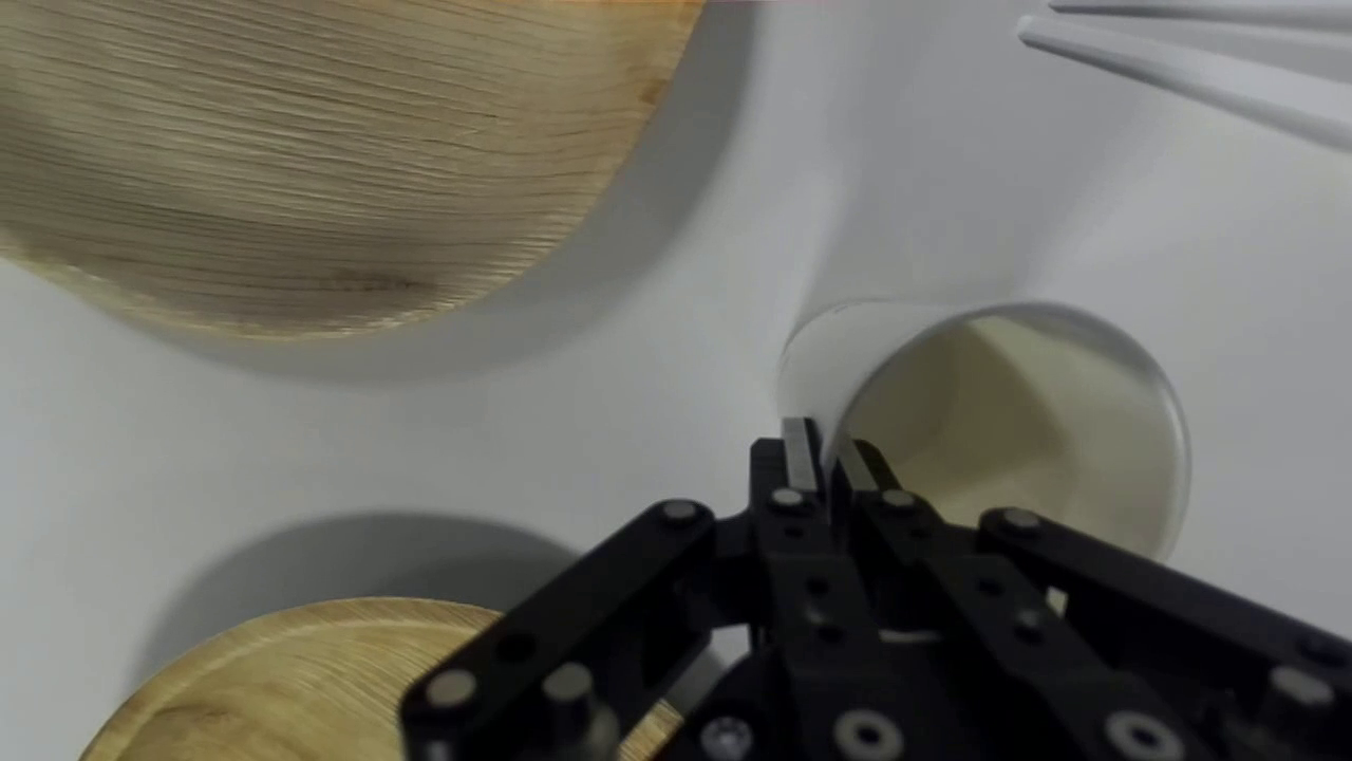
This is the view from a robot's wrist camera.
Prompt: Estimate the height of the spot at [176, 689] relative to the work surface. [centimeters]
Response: ~2.4 cm.

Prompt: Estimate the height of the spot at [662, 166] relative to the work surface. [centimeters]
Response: ~0.0 cm.

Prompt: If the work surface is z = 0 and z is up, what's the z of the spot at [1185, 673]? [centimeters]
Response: ~13.6 cm.

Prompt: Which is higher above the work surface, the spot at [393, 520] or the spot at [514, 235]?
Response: The spot at [514, 235].

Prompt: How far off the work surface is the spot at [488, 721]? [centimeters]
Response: ~15.6 cm.

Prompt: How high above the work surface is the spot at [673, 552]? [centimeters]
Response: ~12.1 cm.

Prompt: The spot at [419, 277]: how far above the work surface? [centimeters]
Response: ~2.0 cm.

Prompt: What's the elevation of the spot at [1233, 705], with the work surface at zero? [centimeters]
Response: ~14.2 cm.

